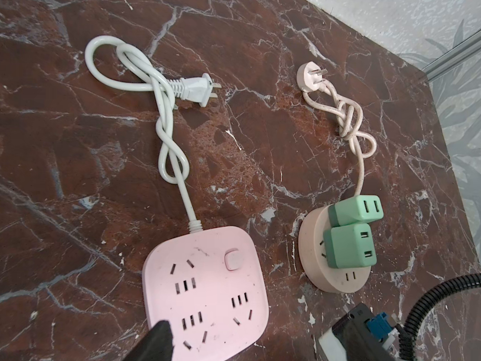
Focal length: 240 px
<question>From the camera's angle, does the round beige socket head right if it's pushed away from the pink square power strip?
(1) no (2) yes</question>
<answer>2</answer>
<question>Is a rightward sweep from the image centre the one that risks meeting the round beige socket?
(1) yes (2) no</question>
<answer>1</answer>
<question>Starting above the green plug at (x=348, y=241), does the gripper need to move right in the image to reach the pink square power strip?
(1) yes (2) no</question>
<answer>2</answer>
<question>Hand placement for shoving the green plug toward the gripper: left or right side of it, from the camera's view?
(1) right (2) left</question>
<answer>1</answer>
